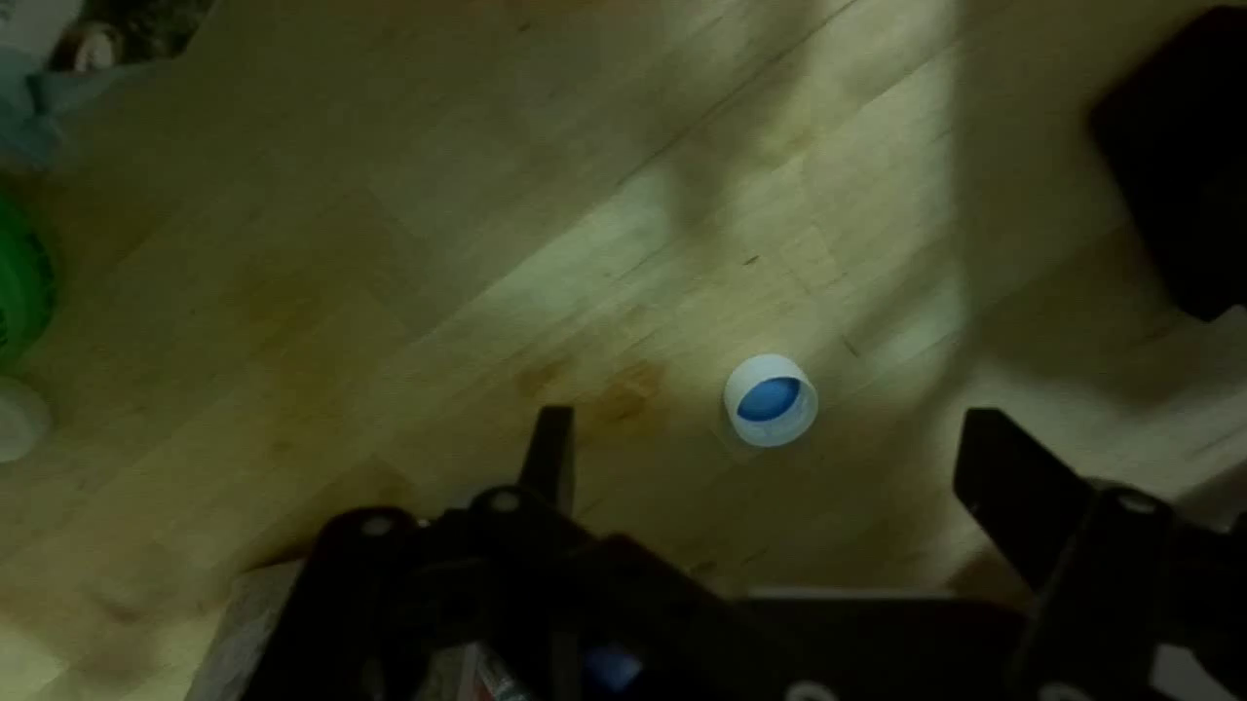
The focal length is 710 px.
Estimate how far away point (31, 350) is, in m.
0.207
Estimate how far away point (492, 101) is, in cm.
19.3
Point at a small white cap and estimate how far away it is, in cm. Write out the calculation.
Position in the image: (747, 388)
Opposite edges: (727, 416), (811, 385)
Span in the image = sqrt((811 - 727)^2 + (416 - 385)^2) = 90 px
Physical span ≈ 3.2 cm
Distance from the camera = focal length * physical span / span in the image = 710 * 3.2 / 90 = 25.2 cm
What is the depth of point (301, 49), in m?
0.179
